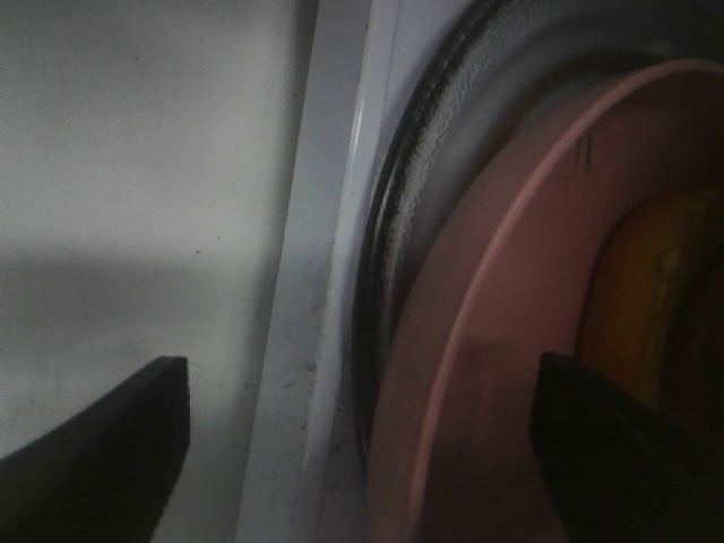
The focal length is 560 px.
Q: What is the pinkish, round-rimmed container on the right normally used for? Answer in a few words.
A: Holding things, such as food.
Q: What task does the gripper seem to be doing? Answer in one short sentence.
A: It seems to be reaching to pick up or place the yellow-orange item in the pink container.
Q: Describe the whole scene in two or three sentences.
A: A dim close-up shows a pinkish, bowl-like container with a yellow-orange item inside it on the right, next to a dark, shiny curved rim. On the left is a plain pale surface with a raised light-grey edge running beside the container. Two dark, blurry gripper fingers show at the bottom of the view.
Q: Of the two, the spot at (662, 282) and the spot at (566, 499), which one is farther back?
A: the spot at (662, 282)
